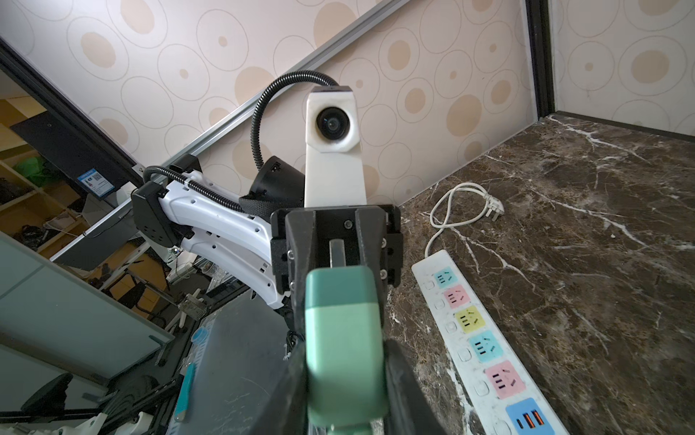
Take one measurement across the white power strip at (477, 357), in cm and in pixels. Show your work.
Real size: about 7.7 cm
Edge pixels: (457, 371), (505, 339)
Size in the image = sqrt((505 - 457)^2 + (371 - 339)^2) = 58 px
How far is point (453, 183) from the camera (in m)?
0.667
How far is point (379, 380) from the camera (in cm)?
7.9
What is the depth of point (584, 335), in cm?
32.3
